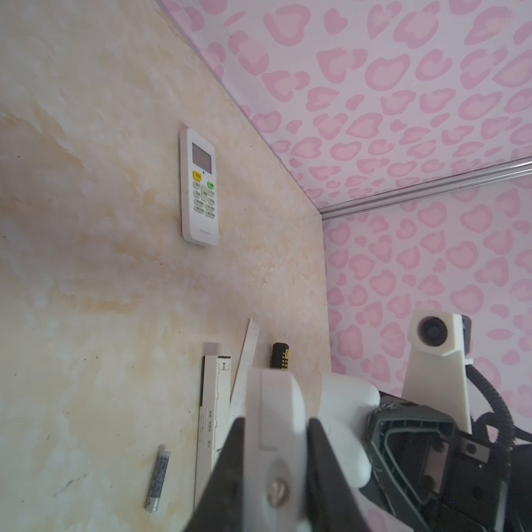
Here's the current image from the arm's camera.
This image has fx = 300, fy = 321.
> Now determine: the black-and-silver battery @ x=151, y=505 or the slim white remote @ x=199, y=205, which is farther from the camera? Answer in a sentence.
When the black-and-silver battery @ x=151, y=505 and the slim white remote @ x=199, y=205 are compared by camera distance, the farther is the slim white remote.
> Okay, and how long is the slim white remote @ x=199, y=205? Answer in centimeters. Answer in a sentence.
The maximum extent of the slim white remote @ x=199, y=205 is roughly 13.2 cm.
